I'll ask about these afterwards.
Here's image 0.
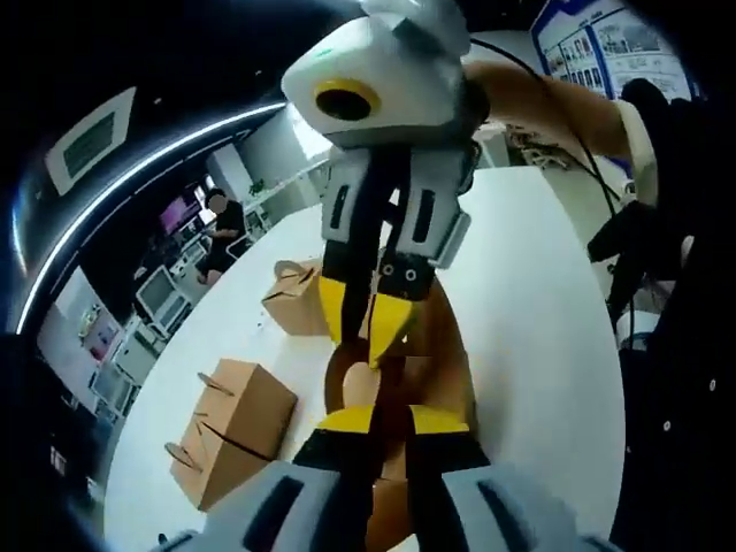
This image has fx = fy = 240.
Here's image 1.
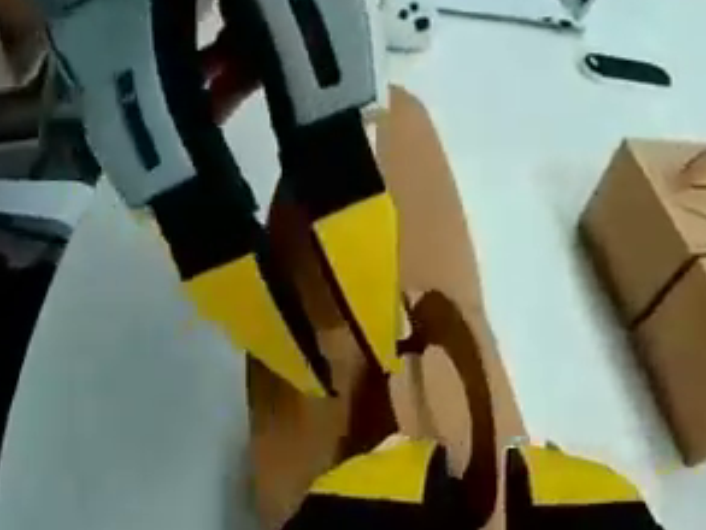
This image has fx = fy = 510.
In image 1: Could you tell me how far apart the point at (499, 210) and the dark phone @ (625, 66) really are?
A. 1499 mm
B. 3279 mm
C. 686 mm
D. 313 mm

D. 313 mm

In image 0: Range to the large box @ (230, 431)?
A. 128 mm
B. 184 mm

B. 184 mm

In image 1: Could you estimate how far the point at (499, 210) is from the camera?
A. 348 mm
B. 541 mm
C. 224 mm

A. 348 mm

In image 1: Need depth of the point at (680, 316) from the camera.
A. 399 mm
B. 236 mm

B. 236 mm

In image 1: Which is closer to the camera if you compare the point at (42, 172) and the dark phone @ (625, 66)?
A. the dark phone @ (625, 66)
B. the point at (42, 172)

A. the dark phone @ (625, 66)

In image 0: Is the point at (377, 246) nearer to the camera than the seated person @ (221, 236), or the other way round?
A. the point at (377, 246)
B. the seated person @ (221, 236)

A. the point at (377, 246)

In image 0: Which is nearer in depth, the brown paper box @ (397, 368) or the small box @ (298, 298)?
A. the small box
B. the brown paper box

B. the brown paper box

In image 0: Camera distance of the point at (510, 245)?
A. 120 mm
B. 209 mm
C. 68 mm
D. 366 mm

D. 366 mm

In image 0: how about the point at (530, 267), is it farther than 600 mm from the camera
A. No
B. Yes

A. No

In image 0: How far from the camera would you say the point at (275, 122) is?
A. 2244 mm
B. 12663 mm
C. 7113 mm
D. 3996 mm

D. 3996 mm

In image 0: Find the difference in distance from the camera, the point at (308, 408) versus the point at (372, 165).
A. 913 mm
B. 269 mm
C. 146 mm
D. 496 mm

C. 146 mm

